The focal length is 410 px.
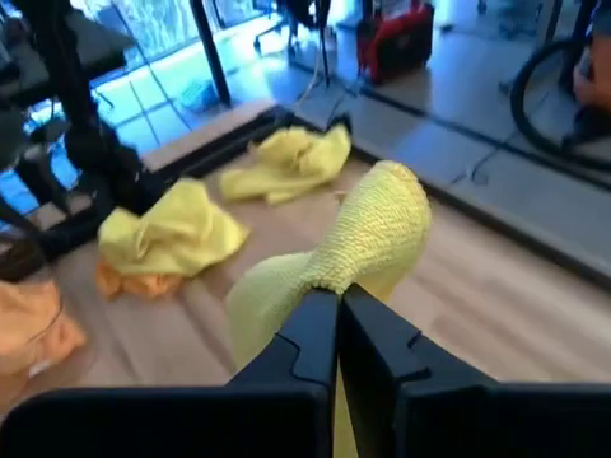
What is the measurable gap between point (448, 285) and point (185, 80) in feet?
10.520

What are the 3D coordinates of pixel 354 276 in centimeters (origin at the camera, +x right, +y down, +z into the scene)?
(1.3, 1.3, 10.8)

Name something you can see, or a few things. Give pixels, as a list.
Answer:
- yellow towel (348, 270)

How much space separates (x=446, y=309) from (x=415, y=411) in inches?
20.12

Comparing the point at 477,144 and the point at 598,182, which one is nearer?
the point at 598,182

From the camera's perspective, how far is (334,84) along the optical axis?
2877 millimetres

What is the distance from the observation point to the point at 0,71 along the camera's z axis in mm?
956

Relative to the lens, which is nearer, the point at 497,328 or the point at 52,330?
the point at 497,328

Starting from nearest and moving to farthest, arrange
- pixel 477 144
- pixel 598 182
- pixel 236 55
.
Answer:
pixel 598 182 < pixel 477 144 < pixel 236 55

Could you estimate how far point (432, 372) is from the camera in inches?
2.43

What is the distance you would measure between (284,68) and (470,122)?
1.550 m

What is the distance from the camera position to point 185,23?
3476 mm

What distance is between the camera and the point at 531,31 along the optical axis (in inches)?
115.56

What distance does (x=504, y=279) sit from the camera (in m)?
0.547

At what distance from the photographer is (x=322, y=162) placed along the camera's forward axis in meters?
0.723

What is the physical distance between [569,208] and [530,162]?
0.345 m

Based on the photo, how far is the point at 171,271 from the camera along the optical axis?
60.7 centimetres

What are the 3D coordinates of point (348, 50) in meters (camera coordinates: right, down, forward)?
(0.326, -1.371, 3.157)
